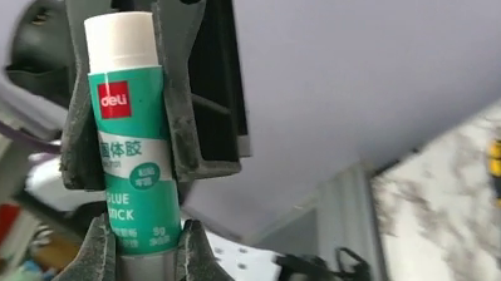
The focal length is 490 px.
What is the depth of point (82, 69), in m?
0.151
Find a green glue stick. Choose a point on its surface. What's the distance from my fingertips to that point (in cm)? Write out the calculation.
Where the fingertips would meet: at (158, 228), depth ~ 14.9 cm
Green glue stick: at (126, 78), depth ~ 12.0 cm
Ahead = object depth - fingertip depth = 12.0 - 14.9 = -2.9 cm
Right of the fingertips ~ -0.7 cm
Down from the fingertips ~ -4.0 cm
Total distance = sqrt(ahead**2 + right**2 + down**2) = sqrt((-2.9)**2 + (-0.7)**2 + (-4.0)**2) = 5.0 cm
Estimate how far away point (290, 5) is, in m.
0.629
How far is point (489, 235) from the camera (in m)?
0.528
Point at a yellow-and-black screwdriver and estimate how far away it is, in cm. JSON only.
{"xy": [499, 154], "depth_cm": 54.6}
